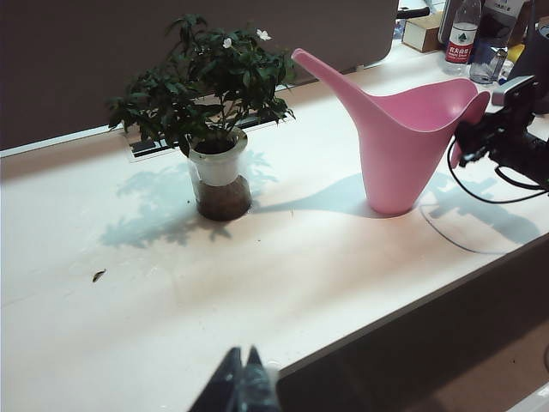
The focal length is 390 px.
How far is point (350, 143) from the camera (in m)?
0.89
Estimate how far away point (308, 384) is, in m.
1.14
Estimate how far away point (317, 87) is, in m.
1.10
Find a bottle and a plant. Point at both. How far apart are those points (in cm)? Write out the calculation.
Bottle: pixel (467, 15), depth ≈ 105.4 cm
Plant: pixel (227, 66), depth ≈ 49.0 cm
Offset across the image ≈ 66.3 cm
Depth offset = 105.4 - 49.0 = 56.4 cm
Distance = sqrt(offset across the image^2 + depth offset^2) = sqrt(66.3^2 + 56.4^2) = 87.0 cm
